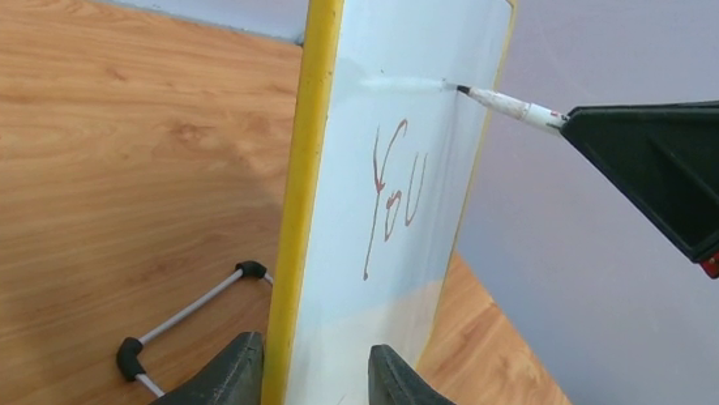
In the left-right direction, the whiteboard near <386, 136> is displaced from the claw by 2.1 cm to the right.
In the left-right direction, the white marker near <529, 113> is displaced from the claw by 9.8 cm to the right.
